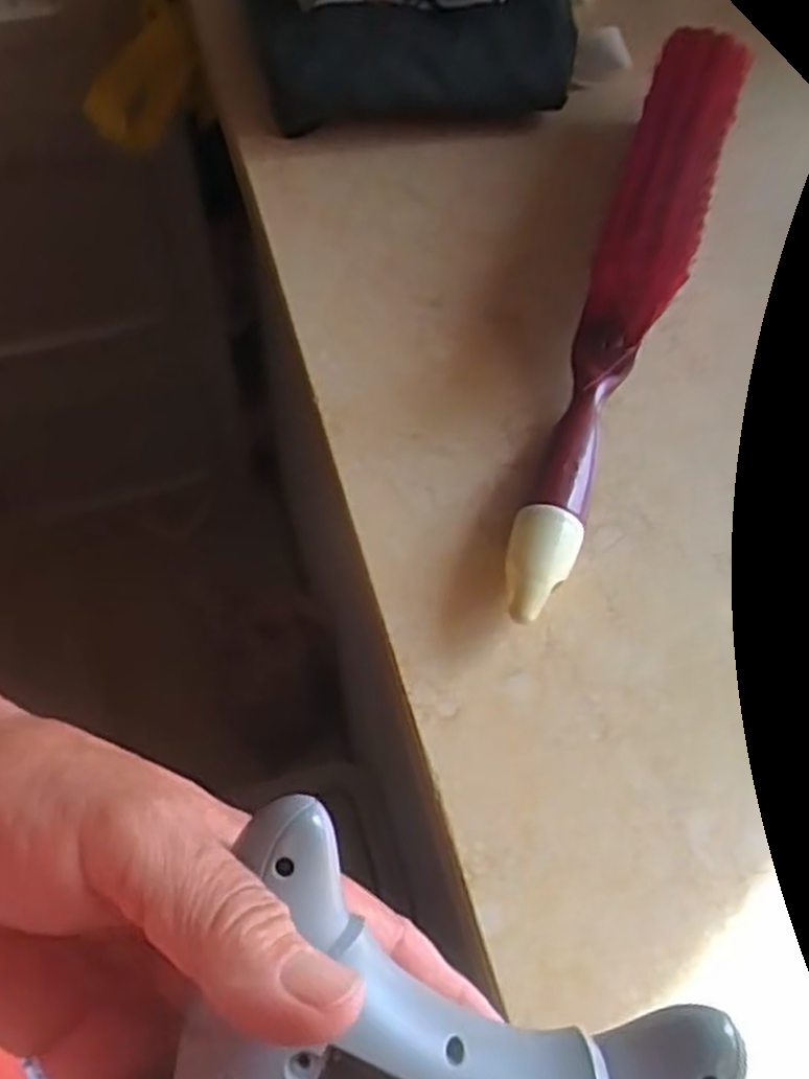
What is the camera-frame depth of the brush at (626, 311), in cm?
41.3
